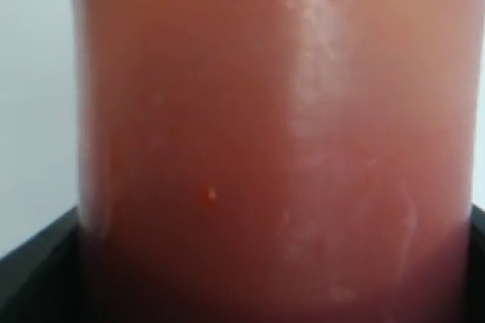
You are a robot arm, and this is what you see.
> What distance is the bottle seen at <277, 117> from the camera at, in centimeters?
Along the camera's viewing axis, the bottle seen at <277, 117> is 7.2 cm out.
